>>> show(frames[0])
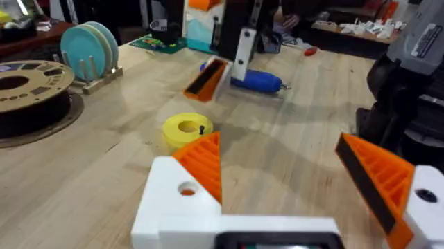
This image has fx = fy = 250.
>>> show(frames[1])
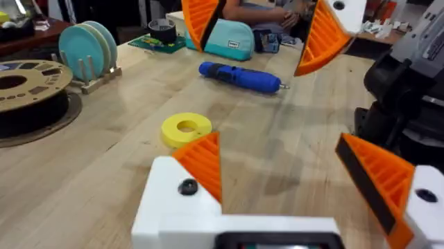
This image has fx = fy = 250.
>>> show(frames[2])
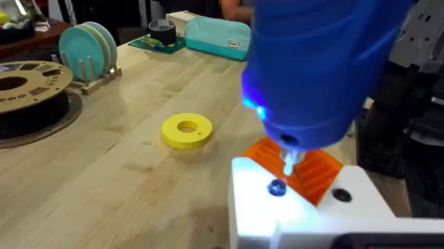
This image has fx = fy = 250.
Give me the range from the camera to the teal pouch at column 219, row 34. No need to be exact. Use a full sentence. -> The picture puts the teal pouch at column 219, row 34 at a depth of 77 centimeters.
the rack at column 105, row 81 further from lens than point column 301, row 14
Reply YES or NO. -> YES
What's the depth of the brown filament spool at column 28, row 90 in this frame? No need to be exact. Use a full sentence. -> The distance from the camera to the brown filament spool at column 28, row 90 is 43 centimeters.
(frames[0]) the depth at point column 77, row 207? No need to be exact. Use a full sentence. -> From where the picture was taken, point column 77, row 207 is about 32 centimeters away.
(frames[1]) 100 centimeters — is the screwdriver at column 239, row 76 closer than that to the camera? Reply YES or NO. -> YES
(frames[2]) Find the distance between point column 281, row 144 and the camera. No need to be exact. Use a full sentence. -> The depth of point column 281, row 144 is 11 centimeters.
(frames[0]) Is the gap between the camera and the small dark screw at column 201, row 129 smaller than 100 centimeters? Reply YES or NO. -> YES
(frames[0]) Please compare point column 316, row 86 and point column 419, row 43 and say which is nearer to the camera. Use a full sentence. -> Of point column 316, row 86 and point column 419, row 43, the shallower in depth is point column 419, row 43.
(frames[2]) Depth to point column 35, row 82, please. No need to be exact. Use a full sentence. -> In camera coordinates, point column 35, row 82 has a depth of 45 centimeters.
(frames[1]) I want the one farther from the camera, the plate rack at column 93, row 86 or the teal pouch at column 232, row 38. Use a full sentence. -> Checking the plate rack at column 93, row 86 against the teal pouch at column 232, row 38, the farther from the camera turns out to be the teal pouch.
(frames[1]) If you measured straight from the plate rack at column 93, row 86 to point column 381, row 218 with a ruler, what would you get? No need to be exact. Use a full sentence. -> Going straight from the plate rack at column 93, row 86 to point column 381, row 218 covers 58 centimeters.
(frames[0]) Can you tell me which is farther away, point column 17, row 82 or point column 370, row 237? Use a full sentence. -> Of the pair point column 17, row 82 and point column 370, row 237, the one farther out is point column 17, row 82.
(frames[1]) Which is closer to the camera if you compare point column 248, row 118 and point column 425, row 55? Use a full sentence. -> Weighing point column 248, row 118 against point column 425, row 55 for camera distance, the nearer is point column 425, row 55.
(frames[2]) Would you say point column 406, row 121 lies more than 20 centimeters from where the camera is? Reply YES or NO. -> YES
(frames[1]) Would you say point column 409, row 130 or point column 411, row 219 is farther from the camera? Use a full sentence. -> Of the two, point column 409, row 130 and point column 411, row 219, the farther is point column 409, row 130.
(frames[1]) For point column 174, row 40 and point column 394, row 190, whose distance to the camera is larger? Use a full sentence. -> Ranking point column 174, row 40 and point column 394, row 190 by depth, the farther comes out as point column 174, row 40.
